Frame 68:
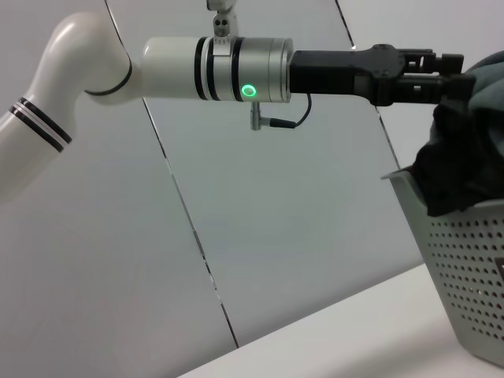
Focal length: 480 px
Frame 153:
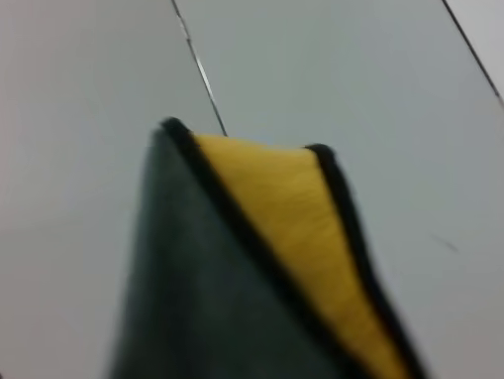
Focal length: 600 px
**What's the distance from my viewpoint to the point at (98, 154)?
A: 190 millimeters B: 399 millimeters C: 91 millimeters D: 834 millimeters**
D

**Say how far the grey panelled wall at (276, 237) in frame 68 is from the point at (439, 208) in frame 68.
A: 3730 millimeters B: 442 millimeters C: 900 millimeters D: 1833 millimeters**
B

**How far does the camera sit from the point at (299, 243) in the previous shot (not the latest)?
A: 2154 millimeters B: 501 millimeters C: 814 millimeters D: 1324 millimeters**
C

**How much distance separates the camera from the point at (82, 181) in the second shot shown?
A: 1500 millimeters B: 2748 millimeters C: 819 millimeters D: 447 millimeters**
C

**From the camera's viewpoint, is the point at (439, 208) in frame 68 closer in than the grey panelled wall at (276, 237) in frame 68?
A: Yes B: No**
A

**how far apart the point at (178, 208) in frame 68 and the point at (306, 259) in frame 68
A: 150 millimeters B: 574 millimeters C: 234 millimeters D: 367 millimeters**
C

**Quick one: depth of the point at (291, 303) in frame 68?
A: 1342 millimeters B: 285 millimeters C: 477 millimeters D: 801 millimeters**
D

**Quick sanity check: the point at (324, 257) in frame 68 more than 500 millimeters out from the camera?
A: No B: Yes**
B

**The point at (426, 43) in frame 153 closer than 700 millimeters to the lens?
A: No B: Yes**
A

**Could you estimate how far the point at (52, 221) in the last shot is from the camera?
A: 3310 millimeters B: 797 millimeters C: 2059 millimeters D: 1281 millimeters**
B

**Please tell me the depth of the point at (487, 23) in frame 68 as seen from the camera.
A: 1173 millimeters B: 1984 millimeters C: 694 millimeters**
C

